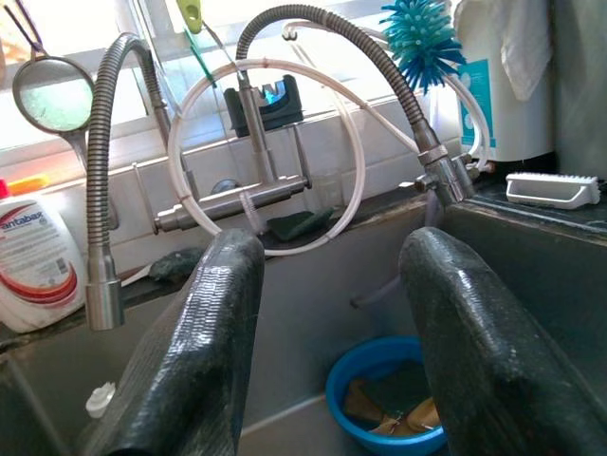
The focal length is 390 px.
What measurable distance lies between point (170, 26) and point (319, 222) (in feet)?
0.94

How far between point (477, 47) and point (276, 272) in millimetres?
353

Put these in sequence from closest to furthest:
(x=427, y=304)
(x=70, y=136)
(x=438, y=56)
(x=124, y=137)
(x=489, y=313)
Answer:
1. (x=489, y=313)
2. (x=427, y=304)
3. (x=438, y=56)
4. (x=70, y=136)
5. (x=124, y=137)

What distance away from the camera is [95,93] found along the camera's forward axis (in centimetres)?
28.3

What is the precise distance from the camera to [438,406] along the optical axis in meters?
0.08

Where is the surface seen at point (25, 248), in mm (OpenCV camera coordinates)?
(-282, 22, 377)

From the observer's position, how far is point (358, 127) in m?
0.52

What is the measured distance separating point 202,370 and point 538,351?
0.05 m

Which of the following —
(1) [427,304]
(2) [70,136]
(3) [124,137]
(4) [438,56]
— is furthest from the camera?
(3) [124,137]

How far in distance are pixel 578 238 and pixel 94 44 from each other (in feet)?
1.78

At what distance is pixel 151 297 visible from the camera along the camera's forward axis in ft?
1.35

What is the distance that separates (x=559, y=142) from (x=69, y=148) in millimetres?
580

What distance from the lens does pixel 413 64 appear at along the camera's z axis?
32.9 cm

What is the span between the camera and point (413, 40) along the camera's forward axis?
324 mm

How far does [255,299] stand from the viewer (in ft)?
0.29

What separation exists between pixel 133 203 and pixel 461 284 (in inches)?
17.13

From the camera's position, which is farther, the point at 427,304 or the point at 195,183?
the point at 195,183

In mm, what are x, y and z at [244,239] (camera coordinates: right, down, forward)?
(-15, 3, 94)

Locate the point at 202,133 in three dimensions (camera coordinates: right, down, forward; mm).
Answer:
(-128, -116, 470)

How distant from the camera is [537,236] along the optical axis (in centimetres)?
35.6

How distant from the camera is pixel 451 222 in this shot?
468 millimetres

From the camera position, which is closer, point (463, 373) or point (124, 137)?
point (463, 373)

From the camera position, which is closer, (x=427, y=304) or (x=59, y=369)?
(x=427, y=304)
